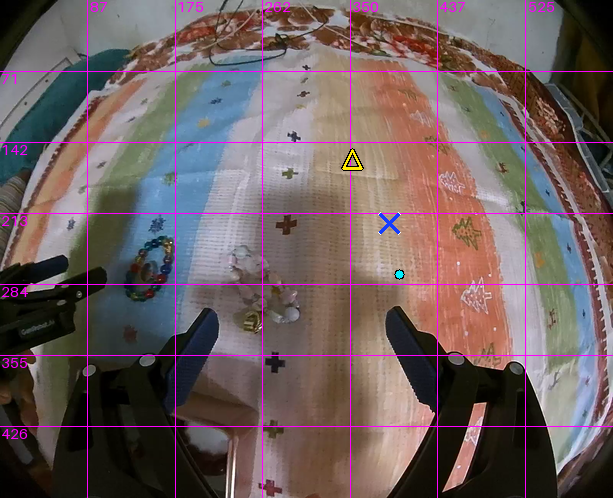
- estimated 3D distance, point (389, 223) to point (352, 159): 3 in
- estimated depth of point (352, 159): 9 in
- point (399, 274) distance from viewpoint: 7 in
